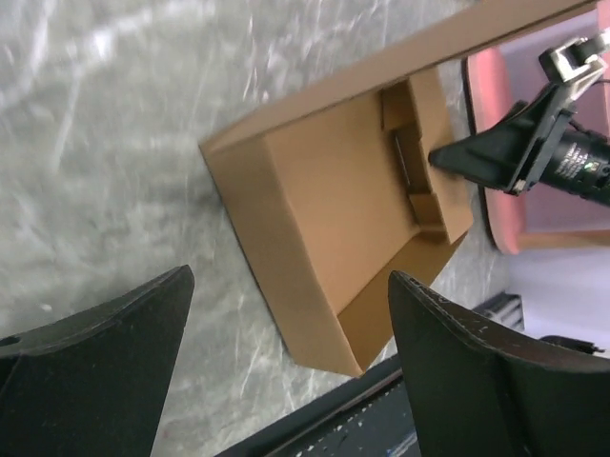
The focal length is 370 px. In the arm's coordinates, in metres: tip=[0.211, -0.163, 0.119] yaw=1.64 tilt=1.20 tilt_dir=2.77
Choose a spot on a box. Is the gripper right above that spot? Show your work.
Box: pixel (334, 200)
Where the gripper would land: (156, 274)
Error right in the picture ≈ 0.163 m
Error up in the picture ≈ 0.071 m
Picture right, in the arm's axes = (cos(yaw), sin(yaw)) = (cos(1.64), sin(1.64)) = (-0.069, 0.998)
Picture up, in the arm's axes = (-sin(yaw), cos(yaw)) = (-0.998, -0.069)
Move = error right × picture right + error up × picture up = 0.163 × (-0.069, 0.998) + 0.071 × (-0.998, -0.069) = (-0.082, 0.158) m
New position = tip + move = (0.211, -0.163) + (-0.082, 0.158) = (0.129, -0.005) m
Distance to move = √((-0.082)² + 0.158²) = 0.178 m
Lined up (within 0.02 m)? 0.178 ≥ 0.02, so no
